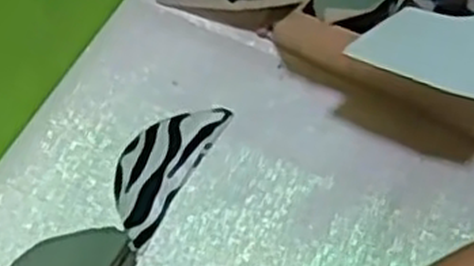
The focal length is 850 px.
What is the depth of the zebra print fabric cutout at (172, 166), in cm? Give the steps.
Endpoints: (226, 109), (133, 249)
Physical span ≈ 12.1 cm
Apparent span = √((226 - 133)² + (249 - 109)²) = 168 px
Depth = focal length · physical span / apparent span = 850 · 12.1 / 168 = 61.2 cm
